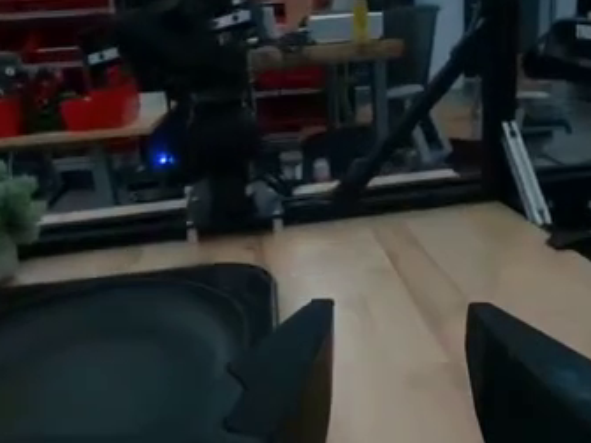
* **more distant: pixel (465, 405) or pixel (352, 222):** Pixel (352, 222)
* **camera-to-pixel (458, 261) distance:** 0.602 m
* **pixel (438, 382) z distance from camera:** 0.404 m
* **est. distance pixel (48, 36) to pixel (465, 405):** 4.208 m
